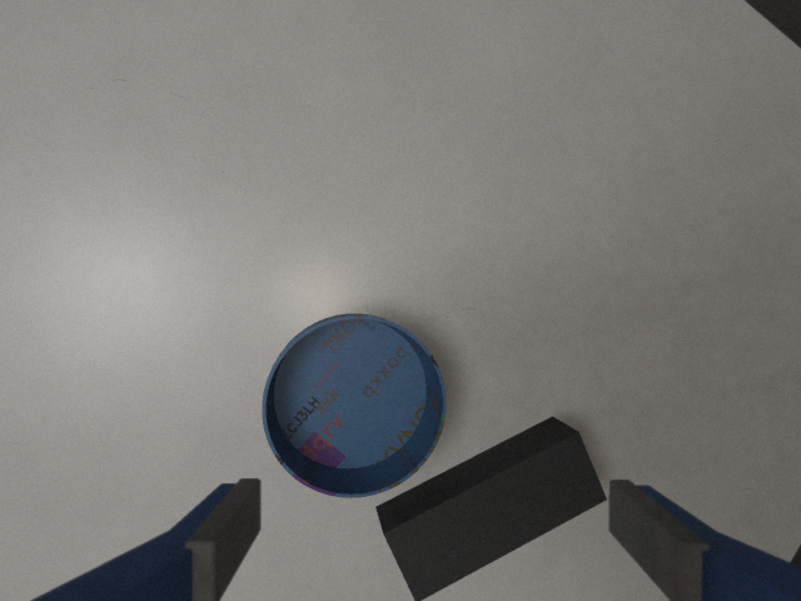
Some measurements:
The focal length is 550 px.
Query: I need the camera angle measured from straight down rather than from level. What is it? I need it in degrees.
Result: 10°
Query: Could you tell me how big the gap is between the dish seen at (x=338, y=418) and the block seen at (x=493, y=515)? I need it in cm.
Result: 2.2 cm
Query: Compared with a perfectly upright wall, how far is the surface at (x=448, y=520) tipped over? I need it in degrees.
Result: 90°
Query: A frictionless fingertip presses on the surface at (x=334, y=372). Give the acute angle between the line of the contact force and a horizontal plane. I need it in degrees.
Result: 90°
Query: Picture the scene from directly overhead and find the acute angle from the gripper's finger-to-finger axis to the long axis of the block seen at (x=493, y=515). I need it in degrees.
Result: 24°
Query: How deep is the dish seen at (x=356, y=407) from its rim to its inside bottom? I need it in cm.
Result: 3.0 cm
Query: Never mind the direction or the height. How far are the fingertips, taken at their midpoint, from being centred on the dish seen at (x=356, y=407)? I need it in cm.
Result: 1.1 cm
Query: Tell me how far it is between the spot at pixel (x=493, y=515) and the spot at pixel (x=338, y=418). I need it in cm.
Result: 9.5 cm
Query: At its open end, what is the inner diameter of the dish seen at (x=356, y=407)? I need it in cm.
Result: 8.5 cm
